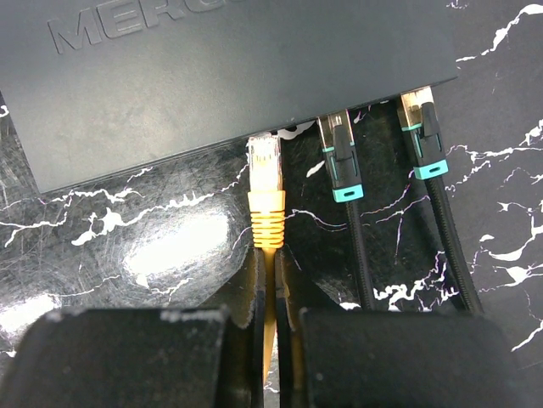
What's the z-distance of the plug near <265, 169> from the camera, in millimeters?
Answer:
125
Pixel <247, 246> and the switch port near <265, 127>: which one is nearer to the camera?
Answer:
switch port near <265, 127>
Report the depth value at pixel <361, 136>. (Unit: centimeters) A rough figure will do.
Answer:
14
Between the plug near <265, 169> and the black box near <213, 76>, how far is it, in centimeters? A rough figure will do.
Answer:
4
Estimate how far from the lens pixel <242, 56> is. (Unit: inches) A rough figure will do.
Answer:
5
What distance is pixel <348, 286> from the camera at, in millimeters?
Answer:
156
